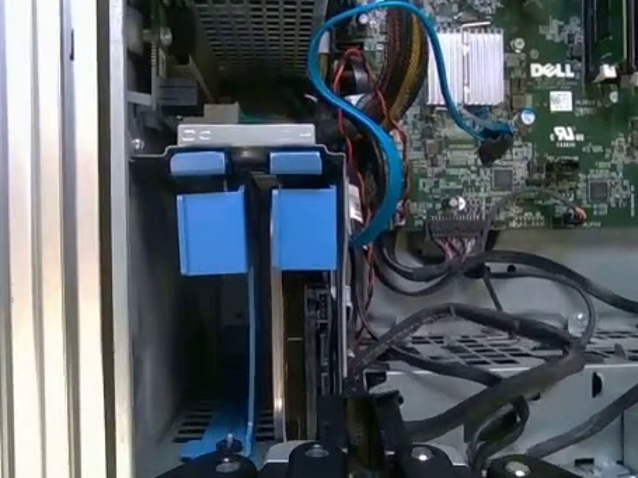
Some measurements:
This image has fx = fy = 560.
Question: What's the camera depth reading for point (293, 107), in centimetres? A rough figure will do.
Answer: ~31 centimeters

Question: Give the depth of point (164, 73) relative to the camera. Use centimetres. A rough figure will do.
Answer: ~20 centimeters

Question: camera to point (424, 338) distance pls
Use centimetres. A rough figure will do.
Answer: ~32 centimeters

